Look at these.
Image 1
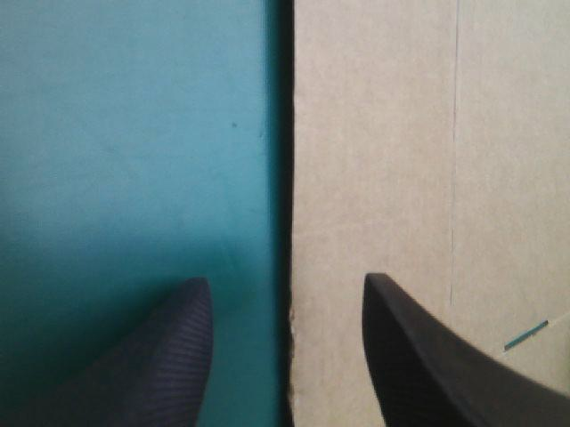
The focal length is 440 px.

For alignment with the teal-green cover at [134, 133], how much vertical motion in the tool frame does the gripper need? Up by 5 centimetres.
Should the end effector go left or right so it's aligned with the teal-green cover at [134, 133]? Left.
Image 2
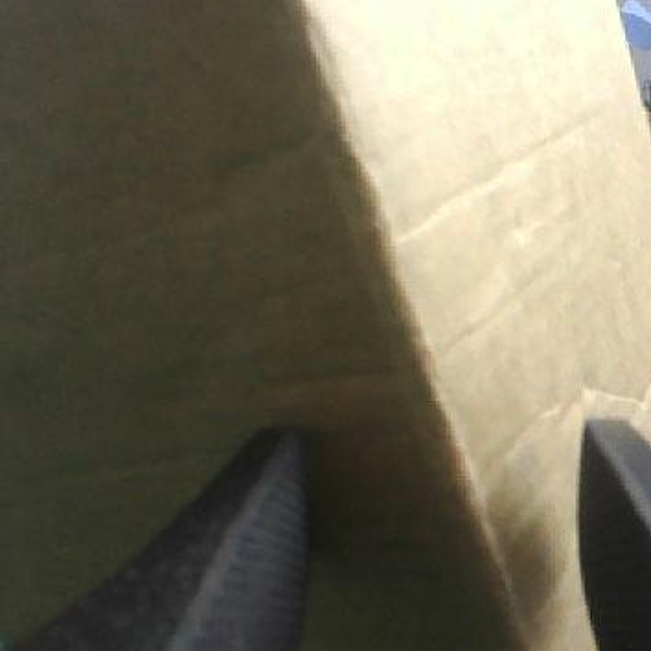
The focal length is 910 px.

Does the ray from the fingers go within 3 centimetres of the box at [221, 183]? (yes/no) No.
